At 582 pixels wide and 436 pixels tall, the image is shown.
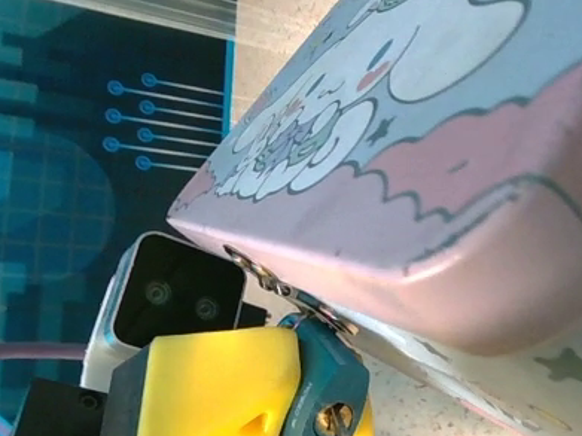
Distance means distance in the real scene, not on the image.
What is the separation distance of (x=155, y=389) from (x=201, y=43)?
753mm

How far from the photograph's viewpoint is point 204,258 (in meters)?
0.215

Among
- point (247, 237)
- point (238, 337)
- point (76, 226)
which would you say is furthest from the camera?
point (76, 226)

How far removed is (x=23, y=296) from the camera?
699mm

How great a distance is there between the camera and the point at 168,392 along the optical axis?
0.404ft

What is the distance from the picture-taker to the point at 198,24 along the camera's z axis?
80.7 centimetres

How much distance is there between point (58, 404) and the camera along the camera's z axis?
0.170 m

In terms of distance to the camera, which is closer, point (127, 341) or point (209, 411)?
point (209, 411)

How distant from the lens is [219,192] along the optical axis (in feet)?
0.505

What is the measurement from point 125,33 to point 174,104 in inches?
4.16

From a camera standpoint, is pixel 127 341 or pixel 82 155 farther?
pixel 82 155

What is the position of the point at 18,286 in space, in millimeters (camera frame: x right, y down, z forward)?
(-308, 79, 700)

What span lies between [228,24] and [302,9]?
0.332m

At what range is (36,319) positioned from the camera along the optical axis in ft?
2.294

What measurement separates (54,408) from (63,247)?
0.588 meters

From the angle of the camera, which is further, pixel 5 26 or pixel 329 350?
pixel 5 26

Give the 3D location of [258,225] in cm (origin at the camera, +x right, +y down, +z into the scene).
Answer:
(-0.6, 0.1, 10.4)

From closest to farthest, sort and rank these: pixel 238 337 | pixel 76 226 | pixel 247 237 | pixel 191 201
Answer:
pixel 247 237, pixel 238 337, pixel 191 201, pixel 76 226

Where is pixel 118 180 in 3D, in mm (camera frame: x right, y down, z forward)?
(-211, -45, 758)

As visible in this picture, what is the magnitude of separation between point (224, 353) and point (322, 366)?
0.076 feet

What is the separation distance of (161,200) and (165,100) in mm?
132

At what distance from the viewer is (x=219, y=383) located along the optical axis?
12.0cm

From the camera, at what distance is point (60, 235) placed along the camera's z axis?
0.724m
